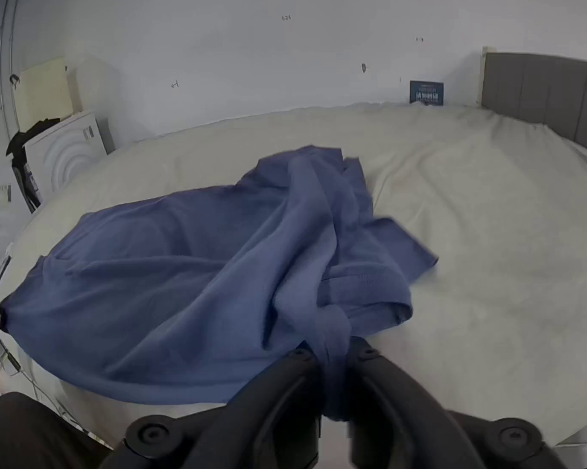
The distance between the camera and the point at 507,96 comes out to 58.8 cm.
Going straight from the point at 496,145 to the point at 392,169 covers 30.6 cm.
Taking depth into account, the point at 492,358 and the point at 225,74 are 138.6 cm apart.
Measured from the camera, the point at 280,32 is 88.8 cm away.
